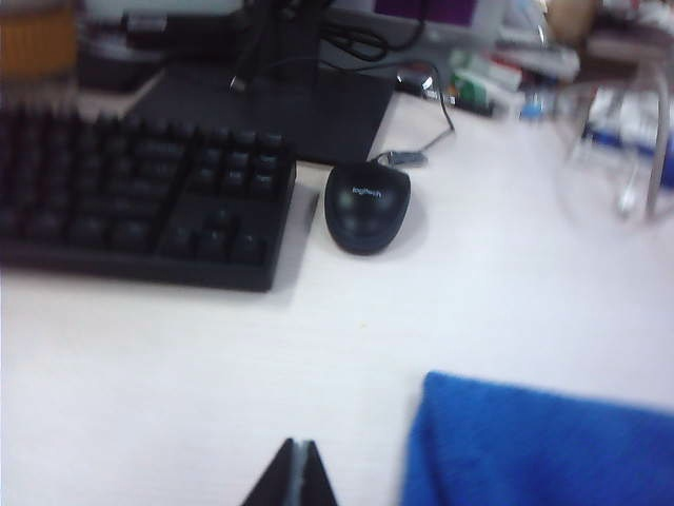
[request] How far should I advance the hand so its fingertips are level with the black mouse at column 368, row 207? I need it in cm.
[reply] 23.4 centimeters
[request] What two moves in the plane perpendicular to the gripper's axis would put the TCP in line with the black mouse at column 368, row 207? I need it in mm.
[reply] right 22 millimeters; down 49 millimeters
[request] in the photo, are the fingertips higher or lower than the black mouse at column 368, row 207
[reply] lower
